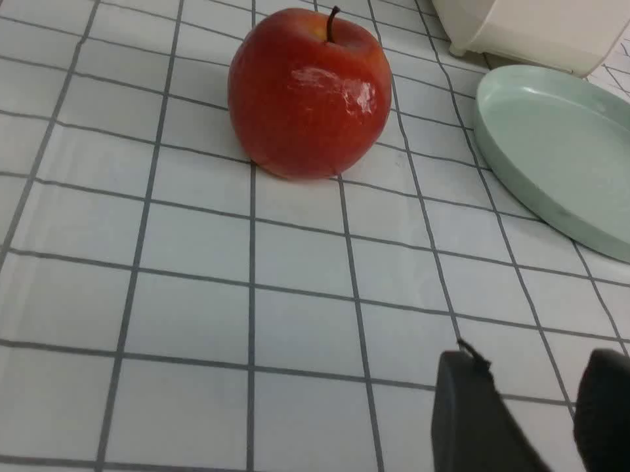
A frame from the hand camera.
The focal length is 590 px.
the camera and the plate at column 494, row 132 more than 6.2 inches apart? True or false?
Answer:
True.
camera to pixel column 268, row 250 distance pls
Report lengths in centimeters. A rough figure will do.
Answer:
The camera is 26 centimeters from pixel column 268, row 250.
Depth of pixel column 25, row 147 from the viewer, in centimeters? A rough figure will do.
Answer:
Approximately 25 centimeters.
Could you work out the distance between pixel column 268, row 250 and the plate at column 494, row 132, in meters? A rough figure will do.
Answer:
~0.20 meters
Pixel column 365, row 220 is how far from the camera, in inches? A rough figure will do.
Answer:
Pixel column 365, row 220 sits about 12 inches away.
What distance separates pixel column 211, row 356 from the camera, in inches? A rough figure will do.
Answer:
8 inches, roughly.
